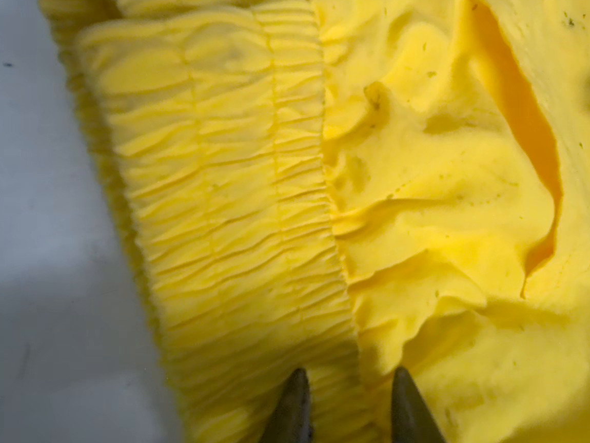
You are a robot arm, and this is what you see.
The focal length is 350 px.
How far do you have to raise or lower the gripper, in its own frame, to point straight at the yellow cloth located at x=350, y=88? 6.4 centimeters up.
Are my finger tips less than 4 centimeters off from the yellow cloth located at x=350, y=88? No.
